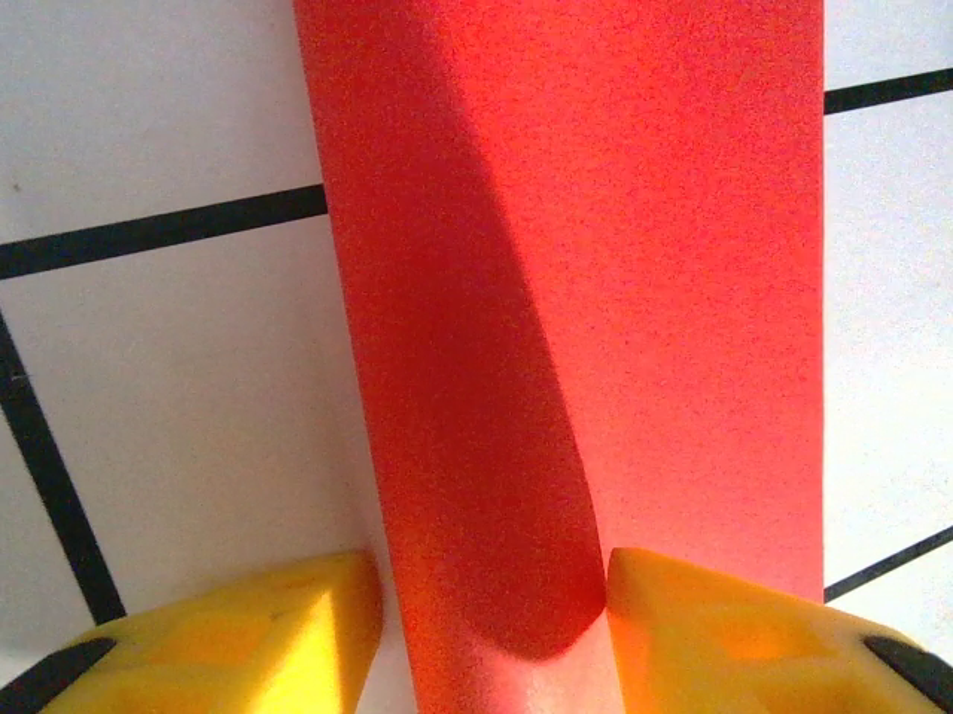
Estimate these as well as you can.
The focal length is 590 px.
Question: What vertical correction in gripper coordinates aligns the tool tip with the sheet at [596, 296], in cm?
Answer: up by 4.1 centimeters

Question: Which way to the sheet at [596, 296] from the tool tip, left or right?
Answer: right

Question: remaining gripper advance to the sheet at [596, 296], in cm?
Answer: 1.6 centimeters

